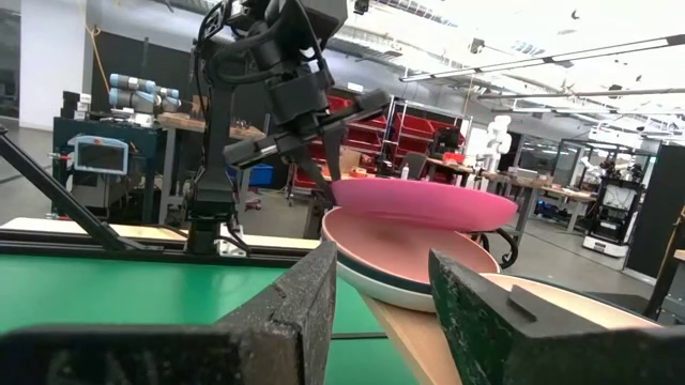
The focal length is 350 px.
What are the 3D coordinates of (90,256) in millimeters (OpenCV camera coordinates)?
(-419, 103, 565)

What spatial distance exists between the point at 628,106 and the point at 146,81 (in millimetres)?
6079

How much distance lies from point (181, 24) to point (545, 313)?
5.041 m

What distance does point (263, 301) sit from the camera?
0.223 ft

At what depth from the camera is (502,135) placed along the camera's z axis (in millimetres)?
3172

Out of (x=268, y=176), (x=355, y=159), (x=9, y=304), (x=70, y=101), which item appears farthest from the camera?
(x=268, y=176)

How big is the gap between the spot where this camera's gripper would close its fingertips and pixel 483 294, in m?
0.042

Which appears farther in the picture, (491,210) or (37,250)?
(37,250)

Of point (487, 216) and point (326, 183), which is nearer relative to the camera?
point (487, 216)

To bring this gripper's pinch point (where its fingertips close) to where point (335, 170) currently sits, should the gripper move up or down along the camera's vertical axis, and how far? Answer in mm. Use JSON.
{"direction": "up", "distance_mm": 44}

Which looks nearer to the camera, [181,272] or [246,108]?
[181,272]

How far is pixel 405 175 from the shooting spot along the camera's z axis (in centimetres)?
338.9

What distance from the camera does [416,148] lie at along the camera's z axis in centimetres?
395.7

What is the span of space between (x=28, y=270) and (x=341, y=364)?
0.474 meters

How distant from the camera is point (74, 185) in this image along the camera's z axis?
88.02 inches

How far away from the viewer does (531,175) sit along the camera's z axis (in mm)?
3514

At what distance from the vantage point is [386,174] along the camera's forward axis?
340.0 centimetres

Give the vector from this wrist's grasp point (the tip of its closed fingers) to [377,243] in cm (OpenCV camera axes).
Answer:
(2.5, 3.5, 26.3)

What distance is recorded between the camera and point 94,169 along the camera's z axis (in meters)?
2.120

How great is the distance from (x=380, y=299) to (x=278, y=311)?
9.98 inches

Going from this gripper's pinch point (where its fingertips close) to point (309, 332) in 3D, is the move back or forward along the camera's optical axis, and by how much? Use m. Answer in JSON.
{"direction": "back", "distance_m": 0.041}

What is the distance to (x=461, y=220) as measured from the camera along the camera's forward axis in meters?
0.299

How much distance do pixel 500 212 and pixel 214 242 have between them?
51.9 centimetres

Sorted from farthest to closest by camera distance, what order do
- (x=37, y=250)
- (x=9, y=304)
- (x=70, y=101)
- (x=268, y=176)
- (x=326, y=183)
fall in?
(x=268, y=176) → (x=70, y=101) → (x=37, y=250) → (x=9, y=304) → (x=326, y=183)

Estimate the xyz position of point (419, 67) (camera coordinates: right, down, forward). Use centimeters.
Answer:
(106.0, -178.7, 491.2)

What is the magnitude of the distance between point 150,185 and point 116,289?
7.203ft

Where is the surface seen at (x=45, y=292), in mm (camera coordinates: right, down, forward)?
(-399, 132, 457)
